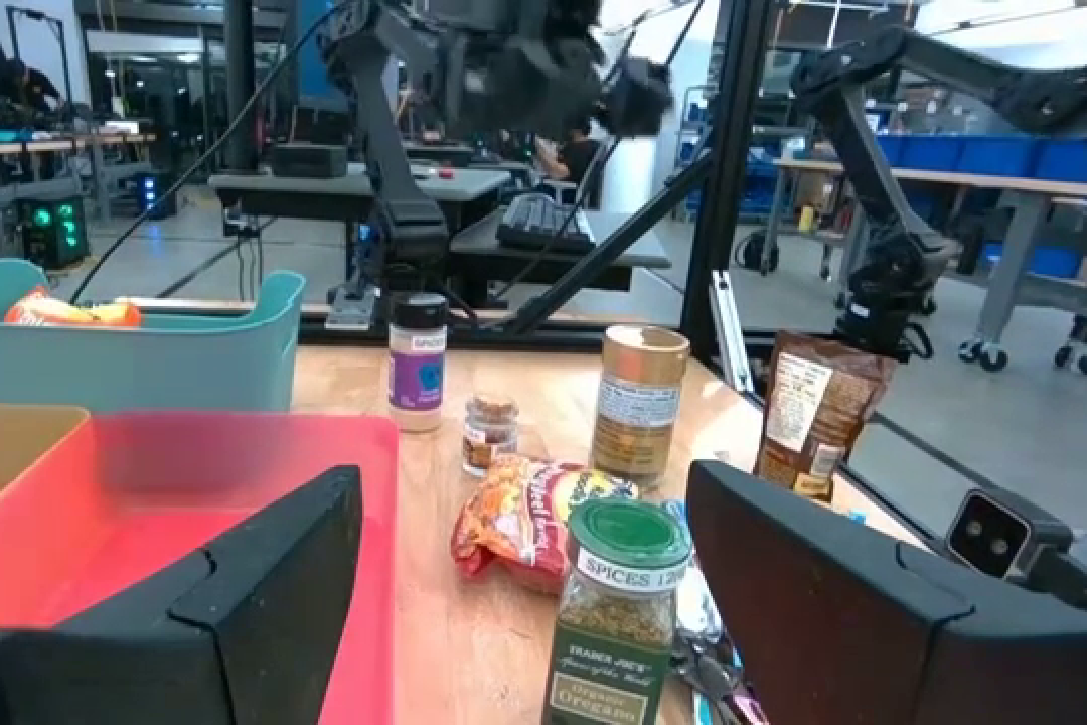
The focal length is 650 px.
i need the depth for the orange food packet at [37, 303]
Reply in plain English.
Approximately 19 inches.

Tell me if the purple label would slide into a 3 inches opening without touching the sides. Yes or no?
Yes.

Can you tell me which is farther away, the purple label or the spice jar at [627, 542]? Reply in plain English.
The farther one is the purple label.

